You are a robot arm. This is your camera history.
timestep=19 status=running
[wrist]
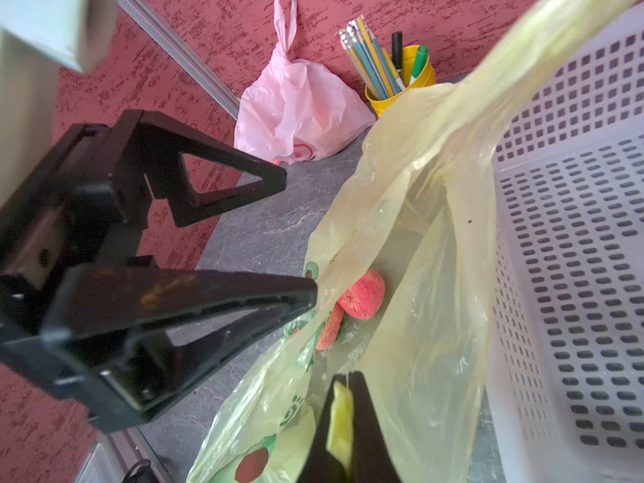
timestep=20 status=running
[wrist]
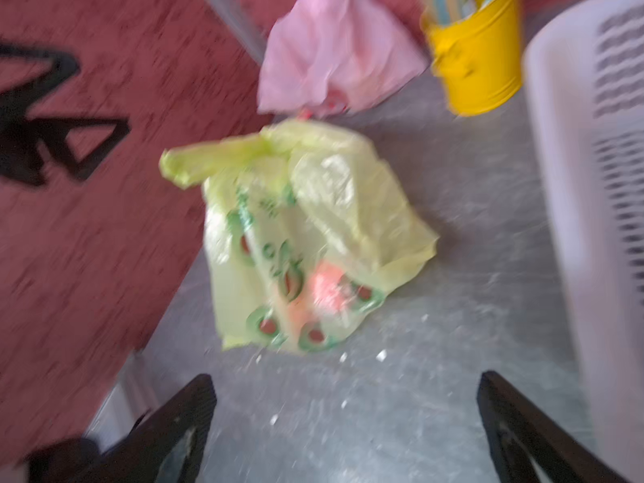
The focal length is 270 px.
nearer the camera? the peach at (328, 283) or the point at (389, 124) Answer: Comparing the peach at (328, 283) with the point at (389, 124), the nearer to the camera is the peach at (328, 283).
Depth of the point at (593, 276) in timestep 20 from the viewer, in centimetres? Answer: The camera sees the point at (593, 276) in timestep 20 at a depth of 13.3 cm.
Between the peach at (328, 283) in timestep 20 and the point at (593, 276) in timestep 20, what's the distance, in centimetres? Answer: The point at (593, 276) in timestep 20 lies at a distance from the peach at (328, 283) in timestep 20 of about 20.0 cm.
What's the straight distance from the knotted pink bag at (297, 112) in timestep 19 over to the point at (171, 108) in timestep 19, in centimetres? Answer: The real-world distance between the knotted pink bag at (297, 112) in timestep 19 and the point at (171, 108) in timestep 19 is approximately 41.0 cm.
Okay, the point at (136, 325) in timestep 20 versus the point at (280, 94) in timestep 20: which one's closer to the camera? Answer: Weighing the point at (136, 325) in timestep 20 against the point at (280, 94) in timestep 20 for camera distance, the nearer is the point at (280, 94) in timestep 20.
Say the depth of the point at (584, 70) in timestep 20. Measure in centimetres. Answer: In camera coordinates, the point at (584, 70) in timestep 20 has a depth of 20.8 cm.
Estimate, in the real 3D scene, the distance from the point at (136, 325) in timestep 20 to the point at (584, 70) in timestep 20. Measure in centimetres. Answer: From the point at (136, 325) in timestep 20 to the point at (584, 70) in timestep 20 it is 81.9 cm.
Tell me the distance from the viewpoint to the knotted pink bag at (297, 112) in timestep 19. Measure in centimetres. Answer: As far as I can tell, the knotted pink bag at (297, 112) in timestep 19 is 45.2 cm from the camera.
